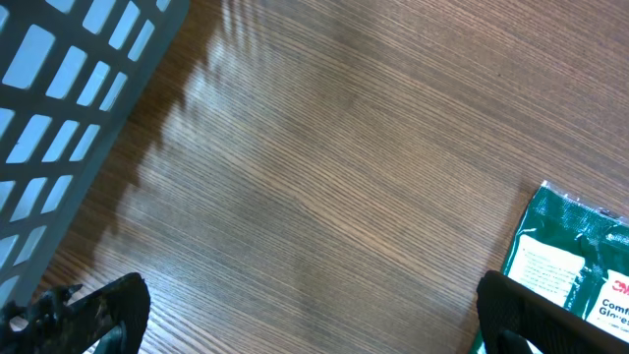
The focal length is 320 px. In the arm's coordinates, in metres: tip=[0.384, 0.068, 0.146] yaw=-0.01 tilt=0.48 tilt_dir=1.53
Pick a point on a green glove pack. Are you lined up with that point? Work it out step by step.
Green glove pack: pixel (566, 261)
Spot straight below the gripper: (311, 224)
Offset right in the image ~ 0.201 m
Offset up in the image ~ -0.027 m
Image right, in the arm's axes = (cos(yaw), sin(yaw)) = (cos(-0.01), sin(-0.01)) = (1.000, -0.010)
Image up, in the arm's axes = (-sin(yaw), cos(yaw)) = (0.010, 1.000)
Move = offset right * image right + offset up * image up = 0.201 * (1.000, -0.010) + (-0.027) * (0.010, 1.000) = (0.201, -0.029) m
Goal = tip + move = (0.384, 0.068) + (0.201, -0.029) = (0.585, 0.039) m
Length of the move = sqrt(0.201**2 + (-0.029)**2) = 0.203 m
Lined up (within 0.02 m)? 0.203 >= 0.02, so no
